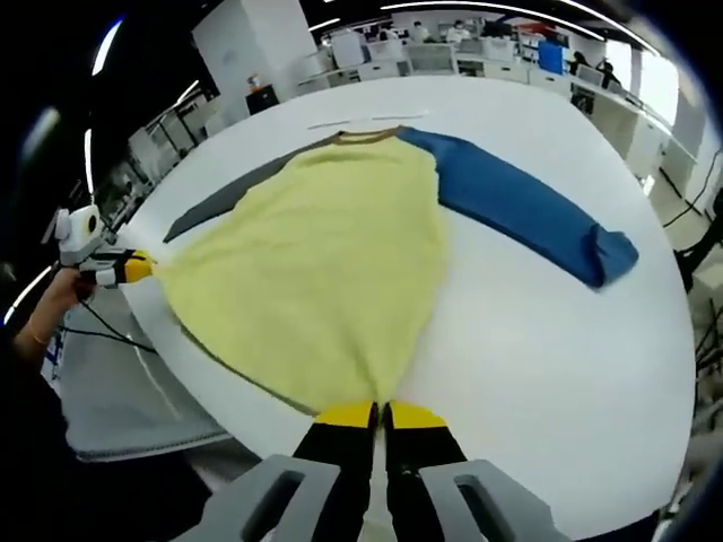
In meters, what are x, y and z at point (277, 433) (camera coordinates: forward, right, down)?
(0.153, -0.076, 0.111)

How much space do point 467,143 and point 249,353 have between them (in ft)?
1.243

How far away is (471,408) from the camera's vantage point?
13.5cm

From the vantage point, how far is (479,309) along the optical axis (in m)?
0.169

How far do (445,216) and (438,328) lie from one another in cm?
11.8

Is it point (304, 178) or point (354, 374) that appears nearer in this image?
point (354, 374)

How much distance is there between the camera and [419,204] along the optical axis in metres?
0.225

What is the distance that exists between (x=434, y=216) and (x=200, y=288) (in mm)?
267

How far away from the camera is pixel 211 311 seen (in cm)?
21.2

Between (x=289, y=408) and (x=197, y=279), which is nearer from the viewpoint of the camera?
(x=289, y=408)

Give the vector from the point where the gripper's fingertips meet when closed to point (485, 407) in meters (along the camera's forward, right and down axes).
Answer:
(0.005, 0.061, 0.021)

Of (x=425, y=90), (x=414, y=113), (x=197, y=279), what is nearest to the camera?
(x=197, y=279)

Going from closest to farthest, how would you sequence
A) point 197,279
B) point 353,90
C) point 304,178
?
point 197,279 < point 304,178 < point 353,90

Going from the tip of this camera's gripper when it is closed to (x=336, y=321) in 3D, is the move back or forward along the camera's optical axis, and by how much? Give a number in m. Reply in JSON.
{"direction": "forward", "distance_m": 0.045}

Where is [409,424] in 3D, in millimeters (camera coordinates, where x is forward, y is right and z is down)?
(84, 14, 53)

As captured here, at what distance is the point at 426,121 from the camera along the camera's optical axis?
0.364m

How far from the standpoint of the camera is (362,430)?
0.079 m

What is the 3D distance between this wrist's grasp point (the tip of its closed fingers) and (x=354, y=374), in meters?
0.031

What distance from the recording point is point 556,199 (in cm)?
20.5

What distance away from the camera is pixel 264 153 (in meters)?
0.468

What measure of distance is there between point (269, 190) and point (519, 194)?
347 mm

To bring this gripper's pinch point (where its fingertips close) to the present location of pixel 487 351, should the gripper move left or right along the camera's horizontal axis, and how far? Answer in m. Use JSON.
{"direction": "right", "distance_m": 0.068}

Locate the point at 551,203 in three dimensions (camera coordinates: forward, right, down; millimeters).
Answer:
(203, 199, -98)

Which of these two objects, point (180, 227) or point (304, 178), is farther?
point (180, 227)

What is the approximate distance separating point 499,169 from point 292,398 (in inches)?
13.13

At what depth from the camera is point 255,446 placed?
0.488ft

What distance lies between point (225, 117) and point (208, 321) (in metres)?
2.166
